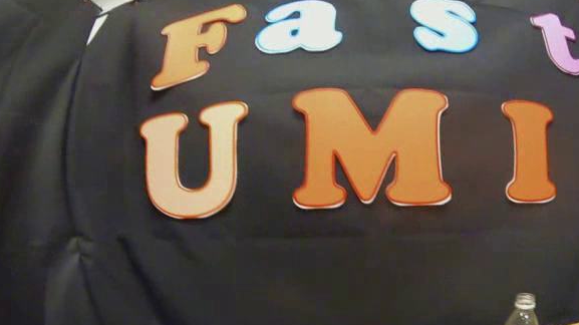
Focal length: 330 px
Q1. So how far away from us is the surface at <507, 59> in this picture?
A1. 66.4 cm

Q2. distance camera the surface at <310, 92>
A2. 74.5 cm

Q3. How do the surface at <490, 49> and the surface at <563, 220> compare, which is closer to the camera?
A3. the surface at <563, 220>

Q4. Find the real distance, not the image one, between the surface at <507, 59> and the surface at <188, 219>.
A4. 93.4 cm

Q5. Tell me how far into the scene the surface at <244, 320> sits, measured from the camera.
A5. 69.1 cm

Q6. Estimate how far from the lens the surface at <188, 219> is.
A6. 76.6 cm

